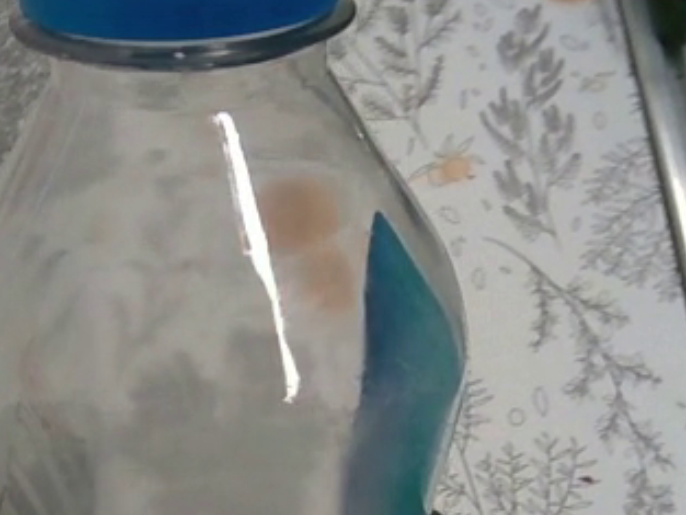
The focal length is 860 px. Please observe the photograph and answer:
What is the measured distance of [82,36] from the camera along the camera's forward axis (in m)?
0.07

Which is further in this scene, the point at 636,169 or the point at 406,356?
the point at 636,169

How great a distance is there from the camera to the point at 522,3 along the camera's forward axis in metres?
0.41

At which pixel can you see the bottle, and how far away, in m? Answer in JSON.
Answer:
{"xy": [193, 485], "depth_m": 0.075}

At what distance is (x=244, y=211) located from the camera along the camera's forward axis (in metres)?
0.07

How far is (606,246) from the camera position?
36.9 cm

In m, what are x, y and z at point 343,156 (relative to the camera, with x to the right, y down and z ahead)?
(0.000, -0.009, 0.081)

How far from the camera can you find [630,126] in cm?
38.6

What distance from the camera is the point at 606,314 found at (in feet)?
1.18

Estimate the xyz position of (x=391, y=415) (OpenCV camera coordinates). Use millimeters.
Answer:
(4, 15, 79)

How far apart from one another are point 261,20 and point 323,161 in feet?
0.04

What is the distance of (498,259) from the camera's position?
1.221 feet

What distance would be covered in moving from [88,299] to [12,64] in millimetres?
411

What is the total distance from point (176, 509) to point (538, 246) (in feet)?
1.02

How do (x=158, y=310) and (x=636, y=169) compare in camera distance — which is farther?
(x=636, y=169)

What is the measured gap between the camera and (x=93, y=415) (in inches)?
2.84

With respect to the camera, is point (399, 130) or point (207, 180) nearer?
point (207, 180)
